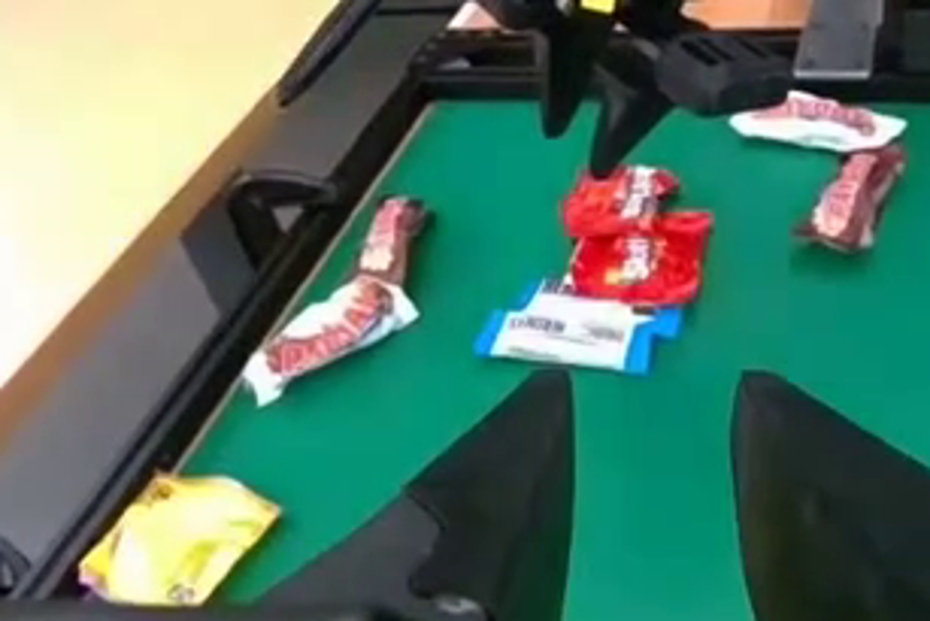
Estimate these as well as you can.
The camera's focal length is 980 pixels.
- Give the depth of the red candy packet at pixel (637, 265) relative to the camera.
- about 21.4 inches
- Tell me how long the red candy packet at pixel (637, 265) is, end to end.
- about 2.8 inches
